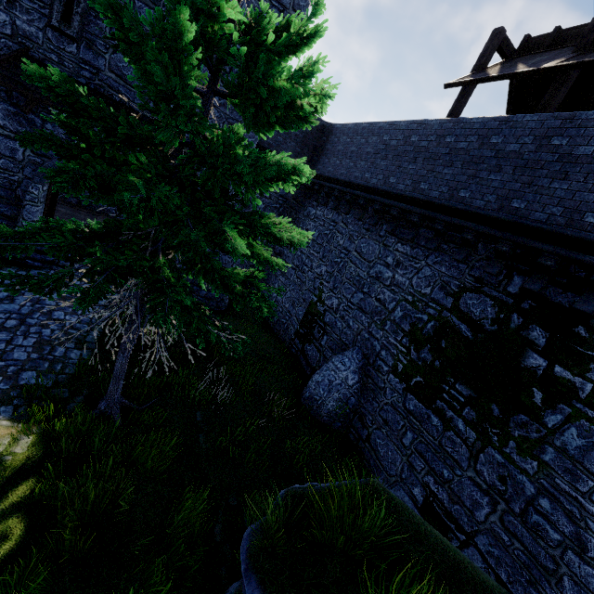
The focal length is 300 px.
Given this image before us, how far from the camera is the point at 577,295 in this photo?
20.3 feet

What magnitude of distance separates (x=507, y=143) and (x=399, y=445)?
8662 millimetres

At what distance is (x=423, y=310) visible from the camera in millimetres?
9023

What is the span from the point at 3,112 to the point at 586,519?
57.8 ft

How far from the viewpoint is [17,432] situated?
214 inches

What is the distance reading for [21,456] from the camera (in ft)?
16.9

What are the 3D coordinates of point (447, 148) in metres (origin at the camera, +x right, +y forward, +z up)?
(4.61, 9.08, 4.55)

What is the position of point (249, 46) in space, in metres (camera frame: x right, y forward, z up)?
(-0.69, 4.27, 3.60)

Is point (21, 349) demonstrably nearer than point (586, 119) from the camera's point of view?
No

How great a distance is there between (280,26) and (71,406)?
830 centimetres

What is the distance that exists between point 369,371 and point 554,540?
5.51 m

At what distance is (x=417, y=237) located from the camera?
9.84 m

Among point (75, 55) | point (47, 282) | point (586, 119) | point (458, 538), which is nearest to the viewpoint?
point (47, 282)

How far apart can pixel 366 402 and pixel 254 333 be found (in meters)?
5.79

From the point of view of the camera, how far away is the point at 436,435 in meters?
7.86

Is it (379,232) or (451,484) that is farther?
(379,232)

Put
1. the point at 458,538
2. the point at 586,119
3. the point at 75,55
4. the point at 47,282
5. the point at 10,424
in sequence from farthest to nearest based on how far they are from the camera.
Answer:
the point at 75,55 > the point at 458,538 > the point at 586,119 > the point at 10,424 > the point at 47,282

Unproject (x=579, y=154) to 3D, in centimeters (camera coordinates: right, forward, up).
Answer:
(601, 632, 303)

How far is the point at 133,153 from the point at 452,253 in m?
8.24

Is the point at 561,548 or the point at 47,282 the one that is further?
the point at 561,548

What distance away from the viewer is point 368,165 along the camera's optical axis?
11977 millimetres

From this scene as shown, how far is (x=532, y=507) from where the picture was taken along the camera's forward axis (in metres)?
6.00

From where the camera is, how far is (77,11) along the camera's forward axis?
28.6 ft
